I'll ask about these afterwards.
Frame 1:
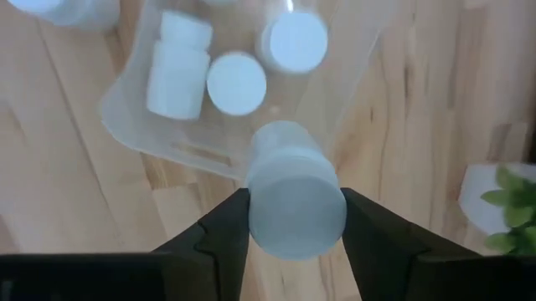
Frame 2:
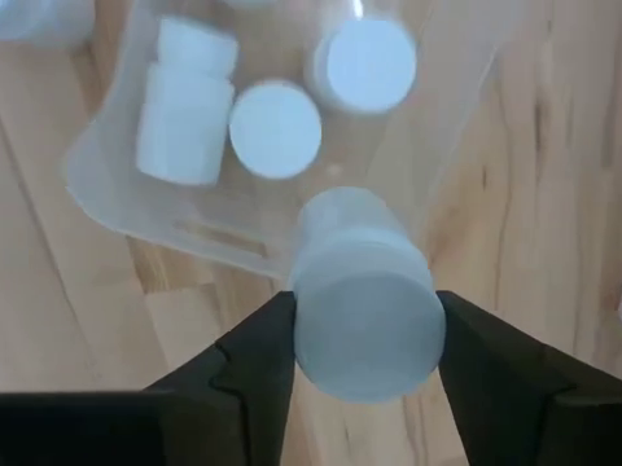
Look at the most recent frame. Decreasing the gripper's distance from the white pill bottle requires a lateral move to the left.
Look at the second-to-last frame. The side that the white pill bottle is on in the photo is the left.
